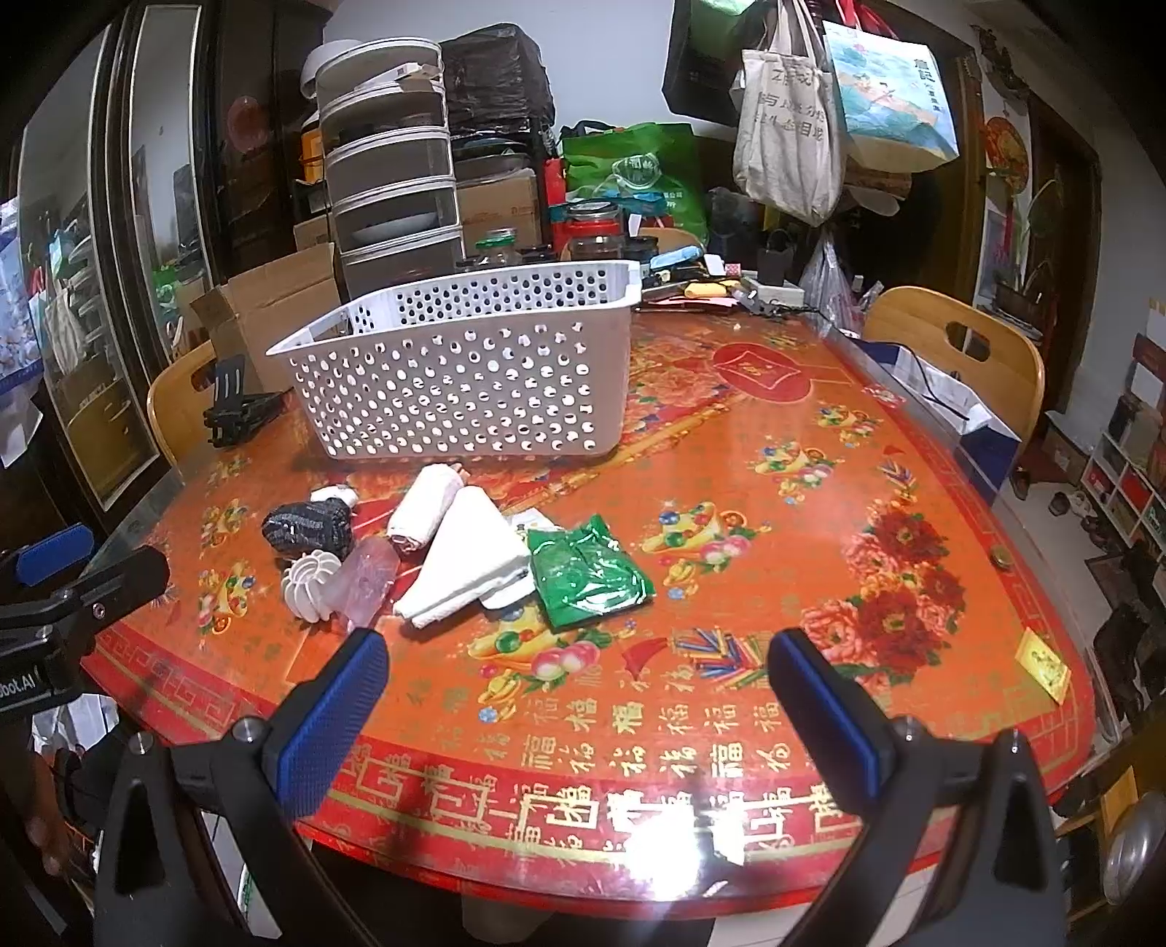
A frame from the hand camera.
Which side is the black folded holder at [236, 409] on compared to the green packet in the image, right or left?
Left
the spot where the rolled white cloth at [425, 505] is: what camera-relative move (left/right, up/down, forward/back) gets the green packet at [587, 576] there?
Left by 102 mm / up by 37 mm / forward by 42 mm
Can you tell me if the folded white cloth at [466, 565] is right or left of the black folded holder at [236, 409] in this shot?
Right
Which side of the image would the white perforated basket at [466, 372] move toward on its way to the black folded holder at [236, 409], the left or the right?
Left
Is the width of the green packet under 27 mm?
No
If the robot picked up the black folded holder at [236, 409] and carried it to the green packet, would that object end up farther from the camera or closer to it than where it started?
Closer
If the green packet is your reference, is the black folded holder at [236, 409] up or down in this image?
Up
